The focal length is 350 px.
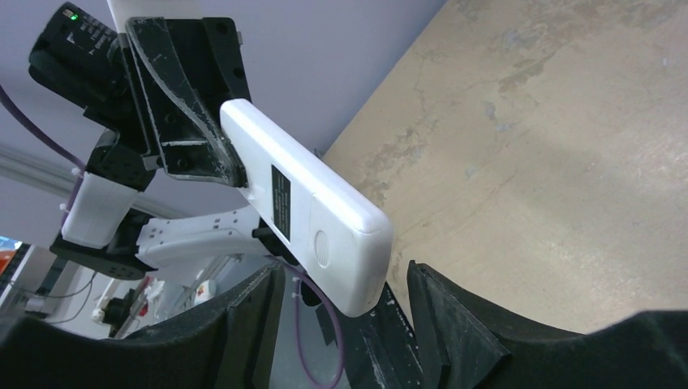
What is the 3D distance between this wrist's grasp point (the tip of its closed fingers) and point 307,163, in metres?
0.045

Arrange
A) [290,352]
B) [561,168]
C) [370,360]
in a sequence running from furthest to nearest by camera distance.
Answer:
[290,352]
[370,360]
[561,168]

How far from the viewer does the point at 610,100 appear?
35.8 centimetres

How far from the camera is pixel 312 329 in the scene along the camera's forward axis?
1.782 feet

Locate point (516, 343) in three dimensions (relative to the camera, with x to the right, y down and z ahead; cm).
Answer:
(2.5, 2.2, 5.3)

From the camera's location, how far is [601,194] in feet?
1.076

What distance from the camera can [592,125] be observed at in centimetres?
36.1

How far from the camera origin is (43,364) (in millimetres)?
36

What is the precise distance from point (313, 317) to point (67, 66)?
0.435 meters

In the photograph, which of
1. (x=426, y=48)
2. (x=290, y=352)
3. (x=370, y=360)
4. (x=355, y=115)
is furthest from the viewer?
(x=355, y=115)

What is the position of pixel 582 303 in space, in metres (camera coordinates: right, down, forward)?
(0.202, 0.091, 0.304)

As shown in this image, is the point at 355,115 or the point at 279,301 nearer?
the point at 279,301

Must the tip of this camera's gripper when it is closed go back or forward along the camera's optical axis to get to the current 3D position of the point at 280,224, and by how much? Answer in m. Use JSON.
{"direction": "forward", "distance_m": 0.026}

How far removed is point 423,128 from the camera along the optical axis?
1.824 feet

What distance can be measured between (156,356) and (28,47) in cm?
69.7

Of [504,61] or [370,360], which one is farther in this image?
[504,61]

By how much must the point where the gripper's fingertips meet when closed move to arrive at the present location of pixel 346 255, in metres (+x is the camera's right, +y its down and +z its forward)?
(0.000, -0.005, -0.014)

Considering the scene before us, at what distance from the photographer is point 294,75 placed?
677 millimetres

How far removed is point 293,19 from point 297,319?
1.706ft

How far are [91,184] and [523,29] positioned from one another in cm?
57.6

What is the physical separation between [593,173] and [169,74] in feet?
1.228

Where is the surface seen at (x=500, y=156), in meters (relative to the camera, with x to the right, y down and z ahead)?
(0.182, -0.052, 0.429)

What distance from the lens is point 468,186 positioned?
445mm

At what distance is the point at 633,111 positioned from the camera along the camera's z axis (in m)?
0.337

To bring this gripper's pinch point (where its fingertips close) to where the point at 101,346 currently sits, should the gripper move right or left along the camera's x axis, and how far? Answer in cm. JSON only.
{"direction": "left", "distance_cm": 2.9}

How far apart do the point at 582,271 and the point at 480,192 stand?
0.477ft

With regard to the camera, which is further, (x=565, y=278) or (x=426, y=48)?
(x=426, y=48)
